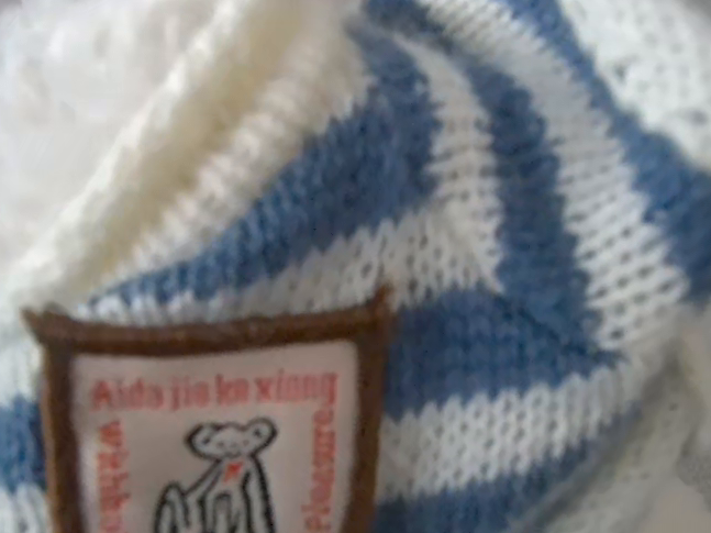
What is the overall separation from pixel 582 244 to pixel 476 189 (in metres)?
0.012

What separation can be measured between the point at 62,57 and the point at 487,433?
5.6cm

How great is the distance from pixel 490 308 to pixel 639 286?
15mm

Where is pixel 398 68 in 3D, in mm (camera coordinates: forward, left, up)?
(76, -4, 18)

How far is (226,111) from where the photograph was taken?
0.069m

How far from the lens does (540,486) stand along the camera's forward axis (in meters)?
0.079

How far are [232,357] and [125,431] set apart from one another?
0.012 meters

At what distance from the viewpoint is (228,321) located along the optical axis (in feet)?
0.225

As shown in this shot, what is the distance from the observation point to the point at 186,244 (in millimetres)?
68

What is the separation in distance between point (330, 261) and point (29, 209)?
2.9 cm

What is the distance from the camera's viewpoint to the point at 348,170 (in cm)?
7.1

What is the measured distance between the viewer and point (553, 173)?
0.254 ft

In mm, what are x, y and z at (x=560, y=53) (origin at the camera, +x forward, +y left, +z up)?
(80, -21, 21)

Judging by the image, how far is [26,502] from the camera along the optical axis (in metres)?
0.068

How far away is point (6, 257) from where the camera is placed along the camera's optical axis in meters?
0.071

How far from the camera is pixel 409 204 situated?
74mm

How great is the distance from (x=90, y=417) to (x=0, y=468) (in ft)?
0.033

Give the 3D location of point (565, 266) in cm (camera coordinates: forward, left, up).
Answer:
(7.6, -2.1, 0.0)
